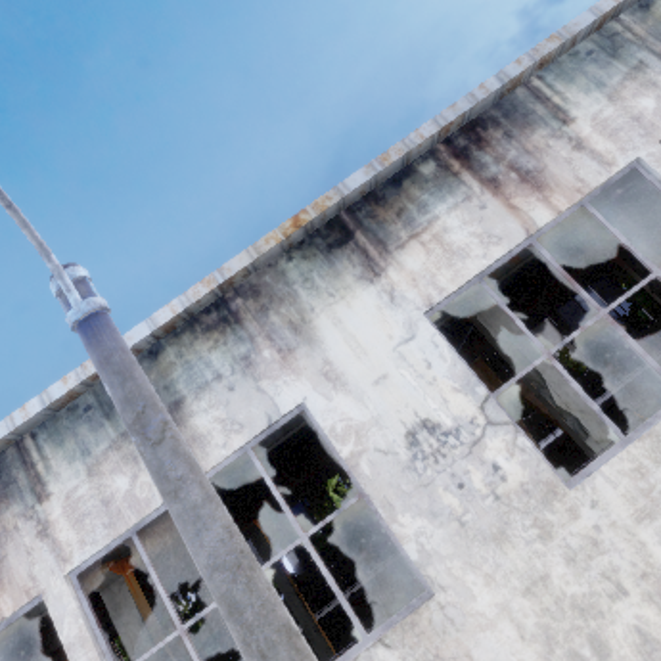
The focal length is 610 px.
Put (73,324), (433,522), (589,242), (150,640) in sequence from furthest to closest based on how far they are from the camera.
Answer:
(589,242) > (150,640) > (433,522) > (73,324)

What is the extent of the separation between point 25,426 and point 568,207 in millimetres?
7981

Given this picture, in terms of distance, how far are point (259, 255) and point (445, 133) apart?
3.27 metres

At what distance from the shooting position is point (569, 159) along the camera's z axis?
877 cm

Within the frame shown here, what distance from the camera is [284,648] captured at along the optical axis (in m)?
3.47

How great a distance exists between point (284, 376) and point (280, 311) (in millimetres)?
902

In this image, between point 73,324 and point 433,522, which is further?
point 433,522

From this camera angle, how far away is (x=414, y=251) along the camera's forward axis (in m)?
8.65

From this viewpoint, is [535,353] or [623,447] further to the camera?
[535,353]

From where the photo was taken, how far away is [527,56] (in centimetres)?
871

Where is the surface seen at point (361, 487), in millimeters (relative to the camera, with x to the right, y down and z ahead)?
(333, 1897, 8189)

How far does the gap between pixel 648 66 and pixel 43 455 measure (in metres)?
10.3

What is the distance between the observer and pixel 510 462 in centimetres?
799

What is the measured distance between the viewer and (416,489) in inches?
315

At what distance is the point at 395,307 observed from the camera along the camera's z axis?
8490 mm

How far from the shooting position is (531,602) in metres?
7.66

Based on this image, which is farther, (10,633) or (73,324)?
(10,633)

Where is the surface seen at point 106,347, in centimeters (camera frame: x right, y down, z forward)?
(-147, 10, 392)

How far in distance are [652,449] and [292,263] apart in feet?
16.2

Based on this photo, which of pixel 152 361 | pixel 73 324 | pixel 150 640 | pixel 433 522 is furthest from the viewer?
pixel 150 640

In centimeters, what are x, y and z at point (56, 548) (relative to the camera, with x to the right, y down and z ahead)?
(-358, 277, 813)

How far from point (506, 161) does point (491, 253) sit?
144 centimetres

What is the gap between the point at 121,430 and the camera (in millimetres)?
8398
